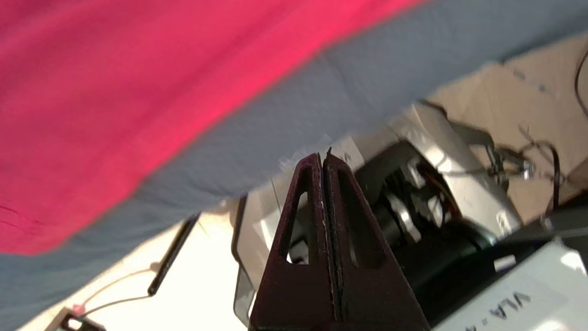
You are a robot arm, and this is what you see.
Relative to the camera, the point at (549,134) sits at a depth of 94.6 cm.
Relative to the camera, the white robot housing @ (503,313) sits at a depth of 27.7 cm.
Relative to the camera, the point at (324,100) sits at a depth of 19.7 cm.
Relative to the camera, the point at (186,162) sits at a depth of 18.7 cm.
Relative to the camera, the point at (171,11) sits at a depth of 13.8 cm.
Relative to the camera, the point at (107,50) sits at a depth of 13.6 cm.
